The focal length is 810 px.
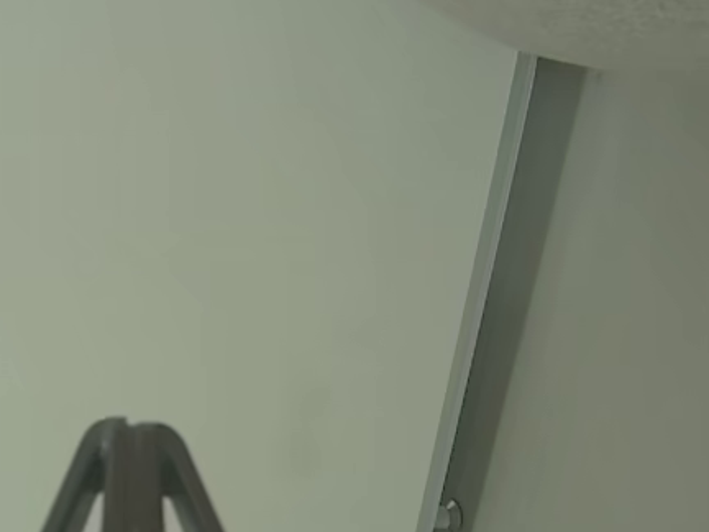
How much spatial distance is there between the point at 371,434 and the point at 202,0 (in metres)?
0.454

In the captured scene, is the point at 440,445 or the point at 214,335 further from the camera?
the point at 440,445

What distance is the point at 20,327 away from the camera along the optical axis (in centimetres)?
70.1

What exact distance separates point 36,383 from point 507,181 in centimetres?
47.5

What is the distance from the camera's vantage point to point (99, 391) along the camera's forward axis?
74.6 cm

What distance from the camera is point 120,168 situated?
2.281ft

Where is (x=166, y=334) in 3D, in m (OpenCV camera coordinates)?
(-0.172, 0.063, 0.753)

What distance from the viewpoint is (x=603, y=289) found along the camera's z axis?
2.617ft

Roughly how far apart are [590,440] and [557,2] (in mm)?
546

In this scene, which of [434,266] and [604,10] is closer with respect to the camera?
[604,10]

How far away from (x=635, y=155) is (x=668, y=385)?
19.0cm

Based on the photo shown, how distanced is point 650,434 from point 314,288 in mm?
300

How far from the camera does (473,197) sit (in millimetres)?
820

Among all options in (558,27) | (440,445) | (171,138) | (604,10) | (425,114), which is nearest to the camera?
(604,10)

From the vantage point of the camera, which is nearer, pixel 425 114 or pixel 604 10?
pixel 604 10

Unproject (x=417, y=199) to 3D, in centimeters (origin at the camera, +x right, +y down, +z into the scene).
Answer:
(5.3, -5.8, 80.1)

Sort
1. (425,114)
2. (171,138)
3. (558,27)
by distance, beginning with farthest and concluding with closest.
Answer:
(425,114)
(171,138)
(558,27)

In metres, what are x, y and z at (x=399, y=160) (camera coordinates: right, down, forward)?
(0.036, -0.092, 0.783)

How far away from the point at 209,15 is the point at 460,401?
0.458 meters

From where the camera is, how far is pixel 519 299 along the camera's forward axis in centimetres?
89.5

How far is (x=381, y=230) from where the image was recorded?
31.42 inches

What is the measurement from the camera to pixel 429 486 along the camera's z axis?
90.8 centimetres

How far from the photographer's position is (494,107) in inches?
31.45
